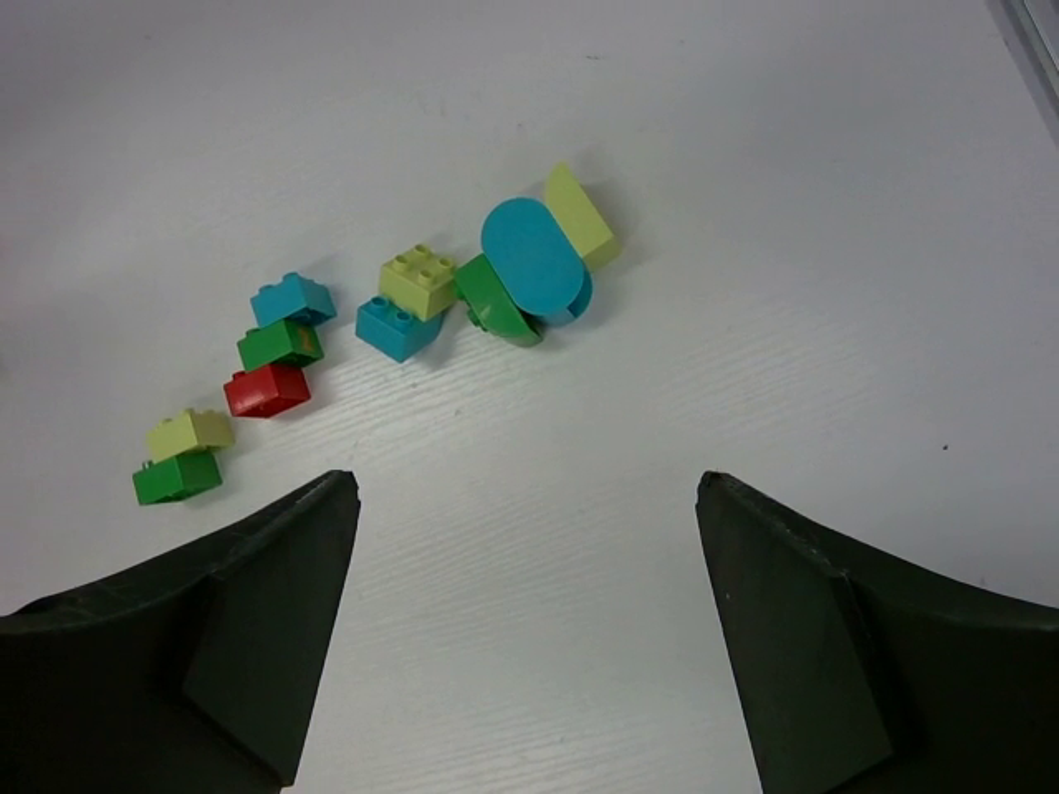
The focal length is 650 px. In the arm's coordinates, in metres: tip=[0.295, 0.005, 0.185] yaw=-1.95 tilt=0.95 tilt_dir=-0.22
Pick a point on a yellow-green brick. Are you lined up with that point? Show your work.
Yellow-green brick: at (192, 430)
Going straight down, the gripper lands at: (614, 464)
Error right in the picture ≈ -0.227 m
Error up in the picture ≈ 0.019 m
Picture right, in the arm's axes = (cos(yaw), sin(yaw)) = (cos(-1.95), sin(-1.95)) = (-0.370, -0.929)
Picture up, in the arm's axes = (-sin(yaw), cos(yaw)) = (0.929, -0.370)
Move = error right * picture right + error up * picture up = -0.227 * (-0.370, -0.929) + 0.019 * (0.929, -0.370) = (0.102, 0.204) m
Goal = tip + move = (0.295, 0.005) + (0.102, 0.204) = (0.397, 0.209) m
Length of the move = sqrt(0.102^2 + 0.204^2) = 0.228 m
Lined up (within 0.02 m)? 0.228 >= 0.02, so no
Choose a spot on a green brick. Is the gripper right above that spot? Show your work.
Green brick: at (282, 343)
Going straight down, the gripper lands at: (614, 464)
Error right in the picture ≈ -0.171 m
Error up in the picture ≈ 0.065 m
Picture right, in the arm's axes = (cos(yaw), sin(yaw)) = (cos(-1.95), sin(-1.95)) = (-0.370, -0.929)
Picture up, in the arm's axes = (-sin(yaw), cos(yaw)) = (0.929, -0.370)
Move = error right * picture right + error up * picture up = -0.171 * (-0.370, -0.929) + 0.065 * (0.929, -0.370) = (0.124, 0.135) m
Goal = tip + move = (0.295, 0.005) + (0.124, 0.135) = (0.419, 0.140) m
Length of the move = sqrt(0.124^2 + 0.135^2) = 0.183 m
Lined up (within 0.02 m)? 0.183 >= 0.02, so no
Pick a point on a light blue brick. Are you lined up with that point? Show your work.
Light blue brick: at (391, 330)
Going straight down, the gripper lands at: (614, 464)
Error right in the picture ≈ -0.107 m
Error up in the picture ≈ 0.068 m
Picture right, in the arm's axes = (cos(yaw), sin(yaw)) = (cos(-1.95), sin(-1.95)) = (-0.370, -0.929)
Picture up, in the arm's axes = (-sin(yaw), cos(yaw)) = (0.929, -0.370)
Move = error right * picture right + error up * picture up = -0.107 * (-0.370, -0.929) + 0.068 * (0.929, -0.370) = (0.103, 0.074) m
Goal = tip + move = (0.295, 0.005) + (0.103, 0.074) = (0.398, 0.079) m
Length of the move = sqrt(0.103^2 + 0.074^2) = 0.127 m
Lined up (within 0.02 m)? 0.127 >= 0.02, so no
